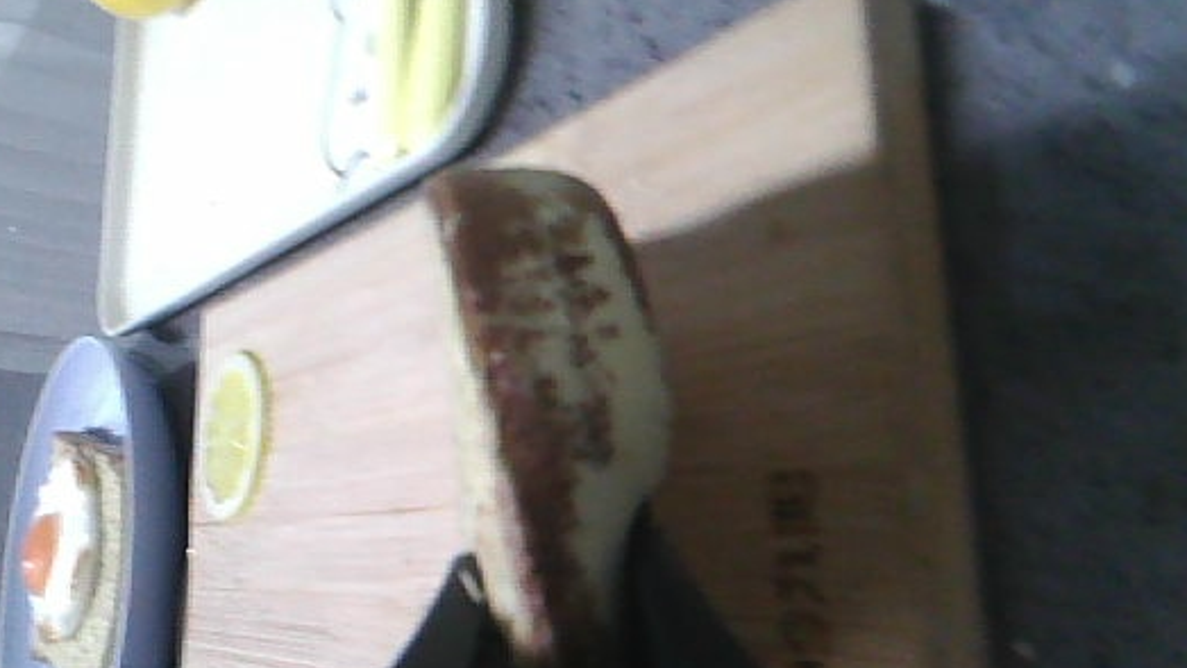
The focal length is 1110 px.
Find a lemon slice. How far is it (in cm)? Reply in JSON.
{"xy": [237, 410], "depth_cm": 39.3}
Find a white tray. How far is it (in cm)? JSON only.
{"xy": [221, 160], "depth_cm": 49.7}
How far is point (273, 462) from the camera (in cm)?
37.0
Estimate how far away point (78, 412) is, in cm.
57.8
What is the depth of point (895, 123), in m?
0.189
